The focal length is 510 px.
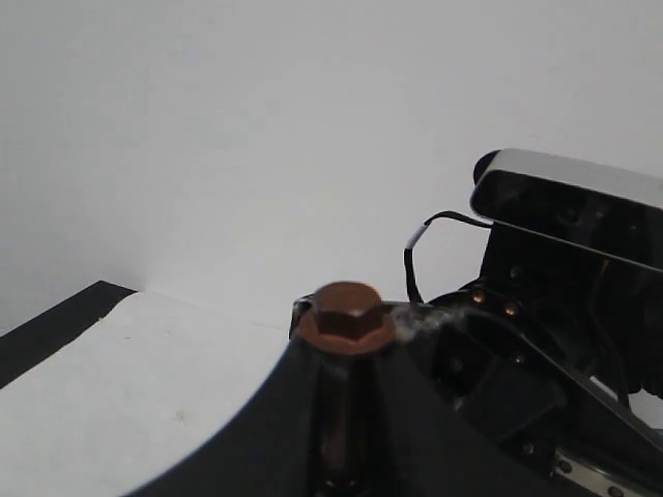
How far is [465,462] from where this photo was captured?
0.068 m

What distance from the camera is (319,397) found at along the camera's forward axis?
99mm

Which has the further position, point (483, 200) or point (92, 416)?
point (92, 416)

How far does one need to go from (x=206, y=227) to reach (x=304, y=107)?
220mm

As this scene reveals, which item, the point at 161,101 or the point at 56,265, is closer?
the point at 161,101

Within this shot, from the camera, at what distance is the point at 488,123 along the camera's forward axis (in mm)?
530

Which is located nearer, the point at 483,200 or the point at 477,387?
the point at 477,387

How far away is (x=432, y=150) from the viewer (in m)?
0.558

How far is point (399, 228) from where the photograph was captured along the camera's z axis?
2.004 feet

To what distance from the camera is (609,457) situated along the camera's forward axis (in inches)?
5.98

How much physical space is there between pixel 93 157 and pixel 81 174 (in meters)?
0.035

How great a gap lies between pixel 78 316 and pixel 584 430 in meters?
0.685

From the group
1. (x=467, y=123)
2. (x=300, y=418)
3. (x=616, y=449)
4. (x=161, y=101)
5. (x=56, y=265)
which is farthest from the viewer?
(x=56, y=265)

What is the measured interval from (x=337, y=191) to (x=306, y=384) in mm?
526

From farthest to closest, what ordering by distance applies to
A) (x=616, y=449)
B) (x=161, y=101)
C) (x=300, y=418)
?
(x=161, y=101)
(x=616, y=449)
(x=300, y=418)

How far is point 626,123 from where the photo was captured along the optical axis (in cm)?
49.4

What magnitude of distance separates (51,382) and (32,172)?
307 mm

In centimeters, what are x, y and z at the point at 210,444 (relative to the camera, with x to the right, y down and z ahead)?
(-1.7, 3.1, 7.2)

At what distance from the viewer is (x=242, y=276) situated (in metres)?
0.705

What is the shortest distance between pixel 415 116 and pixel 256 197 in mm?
224

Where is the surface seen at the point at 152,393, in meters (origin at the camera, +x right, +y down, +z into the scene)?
(-0.205, 0.192, 0.588)

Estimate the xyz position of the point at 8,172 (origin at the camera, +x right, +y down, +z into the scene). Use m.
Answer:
(-0.456, -0.076, 0.727)

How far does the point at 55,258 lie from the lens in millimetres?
771
